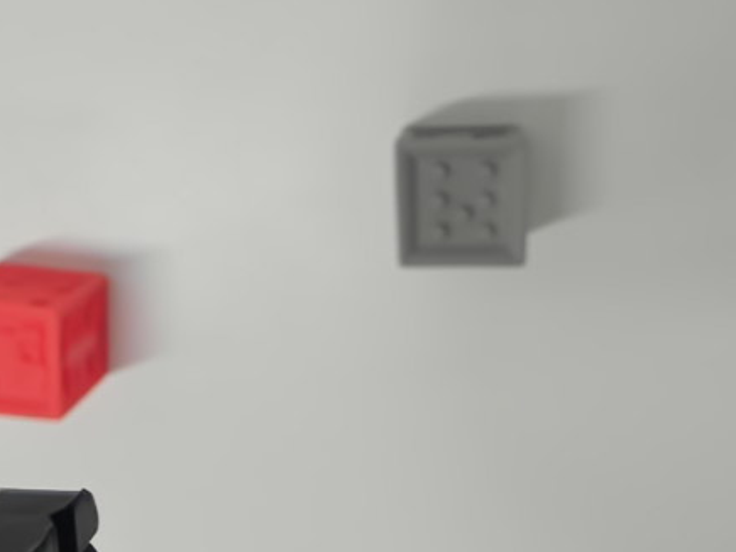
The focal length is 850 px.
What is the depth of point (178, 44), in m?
0.391
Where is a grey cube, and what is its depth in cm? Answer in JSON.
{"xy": [464, 175], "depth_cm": 35.7}
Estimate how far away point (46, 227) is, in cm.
41.6
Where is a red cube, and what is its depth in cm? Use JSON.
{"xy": [21, 331], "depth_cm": 37.7}
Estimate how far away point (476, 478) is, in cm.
44.9
